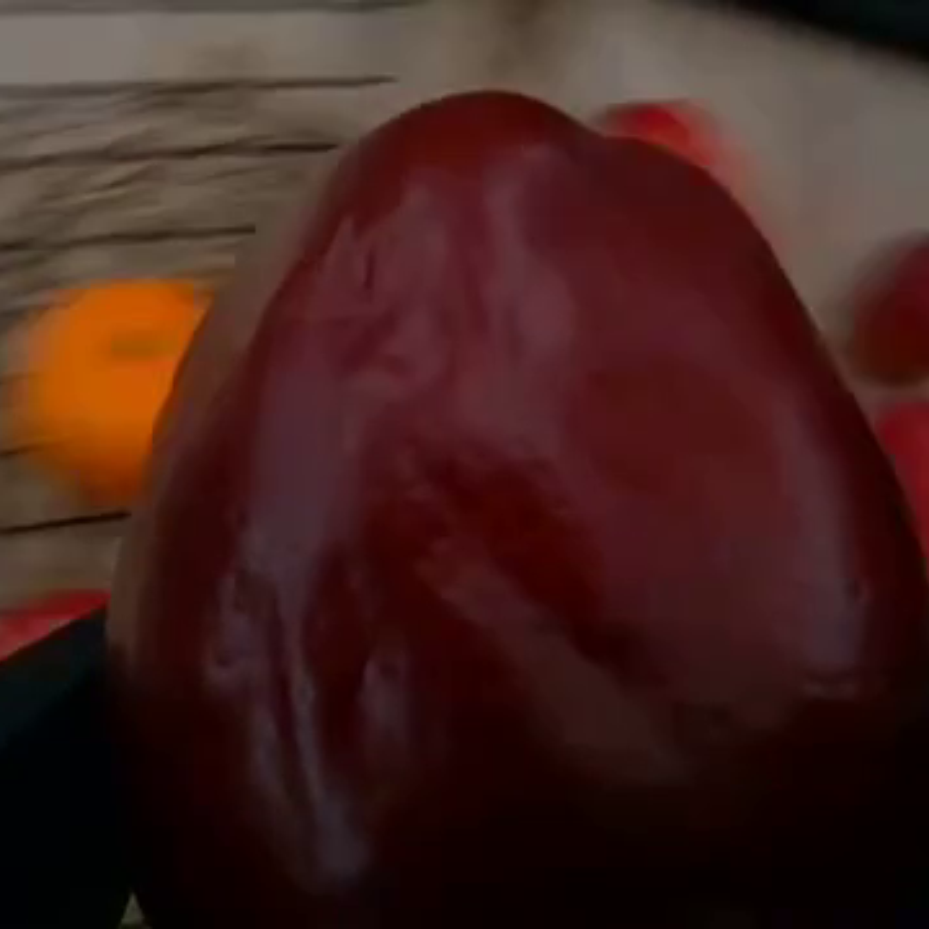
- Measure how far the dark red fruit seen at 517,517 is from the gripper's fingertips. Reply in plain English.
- Right now, the dark red fruit seen at 517,517 is 5.0 centimeters from the gripper tips.
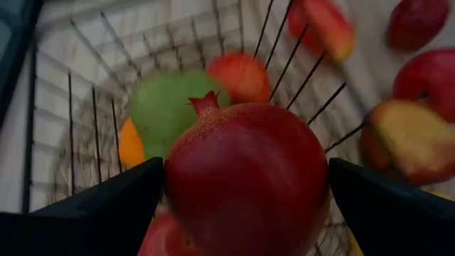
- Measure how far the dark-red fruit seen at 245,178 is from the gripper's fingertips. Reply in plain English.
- Right now, the dark-red fruit seen at 245,178 is 2.7 centimeters from the gripper tips.
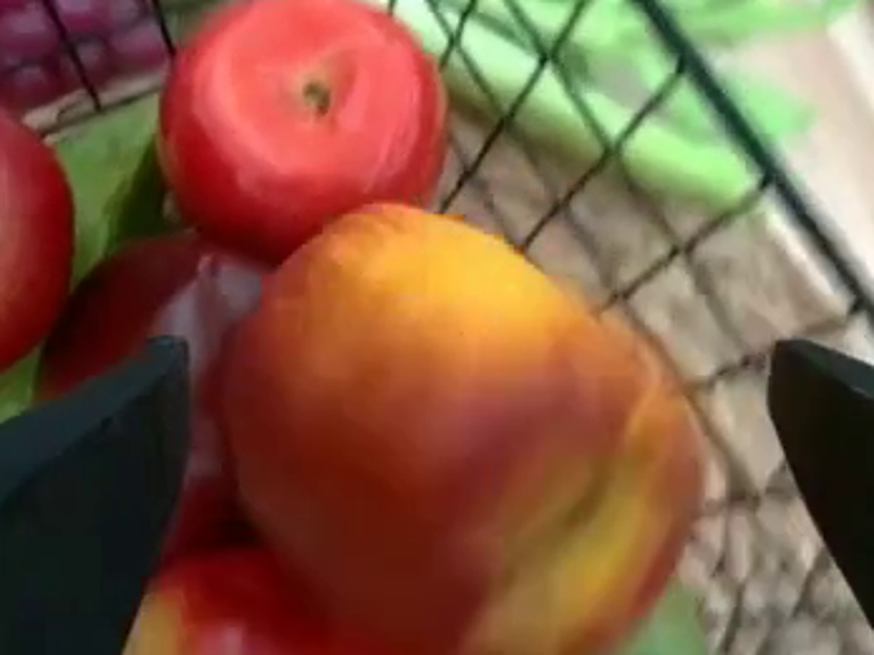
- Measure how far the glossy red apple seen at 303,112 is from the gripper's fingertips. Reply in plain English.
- Right now, the glossy red apple seen at 303,112 is 12.1 centimeters from the gripper tips.
